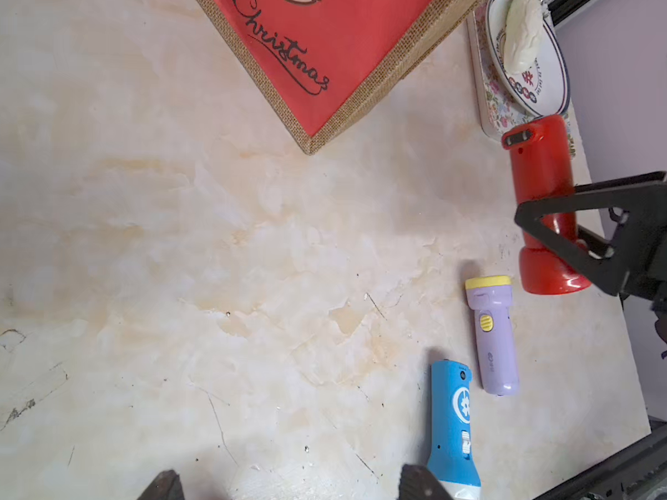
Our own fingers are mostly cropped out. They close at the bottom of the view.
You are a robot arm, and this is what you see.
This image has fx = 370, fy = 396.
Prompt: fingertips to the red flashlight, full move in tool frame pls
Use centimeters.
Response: right 17.7 cm, then up 5.2 cm, then forward 21.6 cm

